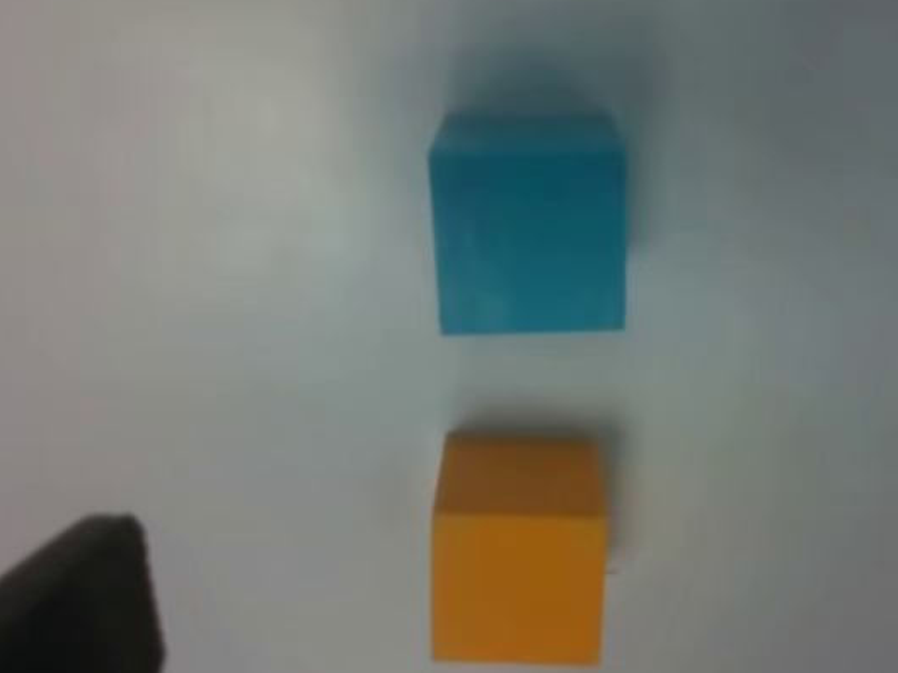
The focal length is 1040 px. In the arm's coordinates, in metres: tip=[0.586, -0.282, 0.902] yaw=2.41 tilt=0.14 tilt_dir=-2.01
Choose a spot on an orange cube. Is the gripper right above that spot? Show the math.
Orange cube: at (522, 508)
Spot straight below the gripper: (536, 302)
Error right in the picture ≈ -0.003 m
Error up in the picture ≈ -0.051 m
Picture right, in the arm's axes = (cos(yaw), sin(yaw)) = (cos(2.41), sin(2.41)) = (-0.744, 0.668)
Picture up, in the arm's axes = (-sin(yaw), cos(yaw)) = (-0.668, -0.744)
Move = error right × picture right + error up × picture up = -0.003 × (-0.744, 0.668) + (-0.051) × (-0.668, -0.744) = (0.036, 0.036) m
New position = tip + move = (0.586, -0.282) + (0.036, 0.036) = (0.622, -0.246) m
Distance to move = √(0.036² + 0.036²) = 0.051 m
Lined up (within 0.02 m)? 0.051 ≥ 0.02, so no
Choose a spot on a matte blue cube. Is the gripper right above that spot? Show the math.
Matte blue cube: at (529, 189)
Spot straight below the gripper: (536, 302)
Error right in the picture ≈ -0.002 m
Error up in the picture ≈ 0.025 m
Picture right, in the arm's axes = (cos(yaw), sin(yaw)) = (cos(2.41), sin(2.41)) = (-0.744, 0.668)
Picture up, in the arm's axes = (-sin(yaw), cos(yaw)) = (-0.668, -0.744)
Move = error right × picture right + error up × picture up = -0.002 × (-0.744, 0.668) + 0.025 × (-0.668, -0.744) = (-0.015, -0.020) m
New position = tip + move = (0.586, -0.282) + (-0.015, -0.020) = (0.571, -0.302) m
Distance to move = √((-0.015)² + (-0.020)²) = 0.025 m
Lined up (within 0.02 m)? 0.025 ≥ 0.02, so no
